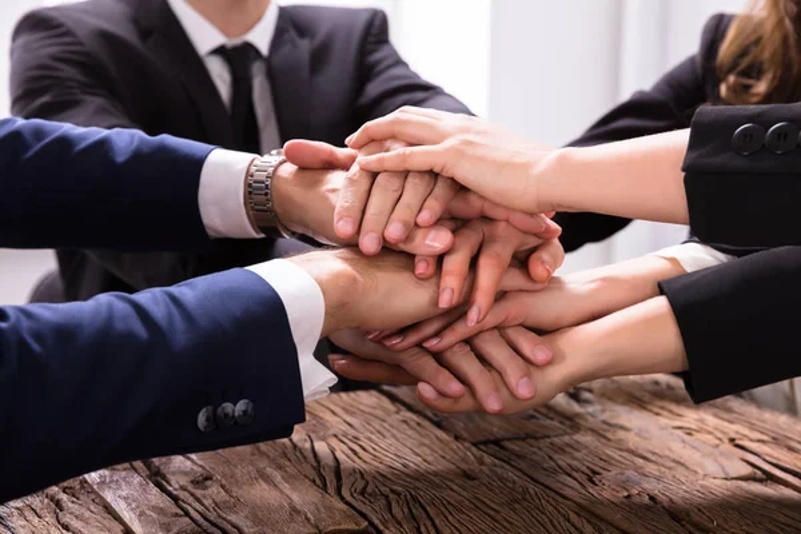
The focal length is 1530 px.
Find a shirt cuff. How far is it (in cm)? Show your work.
Position in the image: (301, 321)
Endpoints: (283, 259), (323, 395)
Span in pixels = √((323 − 283)² + (395 − 259)²) = 142 px
Real span ≈ 9.5 cm
Depth = focal length × real span / span in pixels = 1530 × 9.5 / 142 = 102.4 cm
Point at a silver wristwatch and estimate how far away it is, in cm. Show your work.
Position in the image: (263, 194)
Endpoints: (262, 156), (266, 234)
Span in pixels = √((266 − 262)² + (234 − 156)²) = 78 px
Real span ≈ 6.7 cm
Depth = focal length × real span / span in pixels = 1530 × 6.7 / 78 = 131.4 cm
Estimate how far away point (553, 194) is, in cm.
117.1
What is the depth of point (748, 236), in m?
1.056
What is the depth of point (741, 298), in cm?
112.6
